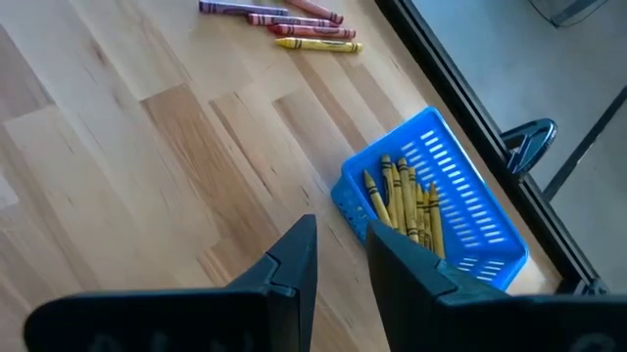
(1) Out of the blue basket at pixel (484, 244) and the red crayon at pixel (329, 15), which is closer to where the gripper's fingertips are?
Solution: The blue basket.
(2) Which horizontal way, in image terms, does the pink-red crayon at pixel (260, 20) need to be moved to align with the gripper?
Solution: Right.
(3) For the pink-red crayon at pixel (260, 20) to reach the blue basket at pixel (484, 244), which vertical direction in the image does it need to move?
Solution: Down.
